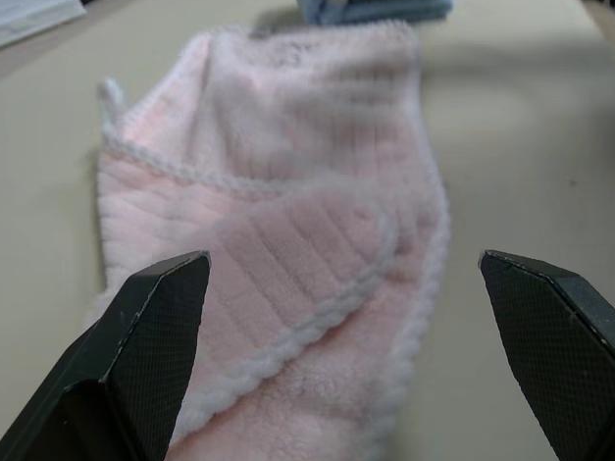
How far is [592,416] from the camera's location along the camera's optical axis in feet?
0.20

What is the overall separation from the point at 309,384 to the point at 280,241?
57 mm

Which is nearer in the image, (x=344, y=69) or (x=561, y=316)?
(x=561, y=316)

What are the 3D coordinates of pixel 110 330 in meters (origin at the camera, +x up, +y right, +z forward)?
(-0.016, -0.032, 0.063)

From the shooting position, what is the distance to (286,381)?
13.6cm

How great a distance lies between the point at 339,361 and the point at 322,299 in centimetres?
2.4

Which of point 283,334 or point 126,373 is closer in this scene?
point 126,373

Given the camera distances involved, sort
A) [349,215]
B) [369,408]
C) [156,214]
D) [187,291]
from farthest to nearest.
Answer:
[156,214], [349,215], [369,408], [187,291]

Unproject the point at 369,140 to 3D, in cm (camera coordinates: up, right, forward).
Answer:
(5.3, 3.6, 22.8)

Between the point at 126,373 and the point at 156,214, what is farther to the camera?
the point at 156,214

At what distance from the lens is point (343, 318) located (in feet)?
0.48

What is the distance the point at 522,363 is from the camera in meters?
0.08

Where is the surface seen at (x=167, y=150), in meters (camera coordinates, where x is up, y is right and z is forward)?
(0.055, -0.096, 0.264)

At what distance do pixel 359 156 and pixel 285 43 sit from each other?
0.22 meters

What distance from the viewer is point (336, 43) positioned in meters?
0.36

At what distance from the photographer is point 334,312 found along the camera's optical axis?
14.7 cm

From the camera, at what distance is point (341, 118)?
25.0 centimetres

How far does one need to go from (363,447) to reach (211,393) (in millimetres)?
53

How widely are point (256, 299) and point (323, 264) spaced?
3.0 cm

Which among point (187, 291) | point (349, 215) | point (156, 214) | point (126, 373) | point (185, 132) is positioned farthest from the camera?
point (185, 132)

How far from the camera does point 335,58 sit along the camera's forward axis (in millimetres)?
333

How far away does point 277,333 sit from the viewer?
142mm

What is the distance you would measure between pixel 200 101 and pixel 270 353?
0.24 meters
